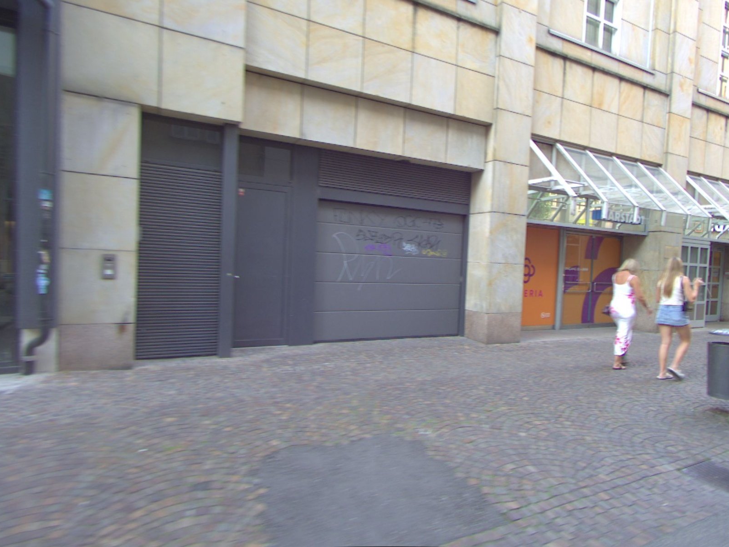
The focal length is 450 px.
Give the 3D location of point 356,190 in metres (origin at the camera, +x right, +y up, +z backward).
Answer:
(-0.12, 1.34, -7.62)

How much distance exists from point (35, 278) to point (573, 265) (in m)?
10.2

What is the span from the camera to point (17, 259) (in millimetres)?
5080

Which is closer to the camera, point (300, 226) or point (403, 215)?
point (300, 226)

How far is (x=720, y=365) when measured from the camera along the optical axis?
4.77 meters

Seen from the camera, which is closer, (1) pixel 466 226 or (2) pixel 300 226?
(2) pixel 300 226

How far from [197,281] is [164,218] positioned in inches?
35.3

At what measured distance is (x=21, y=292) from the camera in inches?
201

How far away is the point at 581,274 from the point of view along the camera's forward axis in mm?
10730

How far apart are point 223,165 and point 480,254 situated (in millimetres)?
4638

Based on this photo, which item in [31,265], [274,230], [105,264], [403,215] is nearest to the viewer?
[31,265]

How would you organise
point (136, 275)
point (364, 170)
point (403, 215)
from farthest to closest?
point (403, 215) > point (364, 170) > point (136, 275)

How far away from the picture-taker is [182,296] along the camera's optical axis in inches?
245

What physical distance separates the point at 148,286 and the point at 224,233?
116cm

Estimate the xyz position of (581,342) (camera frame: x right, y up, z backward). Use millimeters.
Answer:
(4234, -1300, -8504)

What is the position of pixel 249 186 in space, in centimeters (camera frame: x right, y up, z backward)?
(-170, 124, -681)

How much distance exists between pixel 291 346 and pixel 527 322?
5.65 meters

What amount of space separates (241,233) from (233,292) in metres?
0.86

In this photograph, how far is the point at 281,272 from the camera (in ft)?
23.5

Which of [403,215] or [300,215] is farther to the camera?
[403,215]

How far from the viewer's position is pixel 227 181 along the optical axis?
6226 mm

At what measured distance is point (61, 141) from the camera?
5.31 meters

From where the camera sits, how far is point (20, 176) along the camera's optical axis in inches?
198
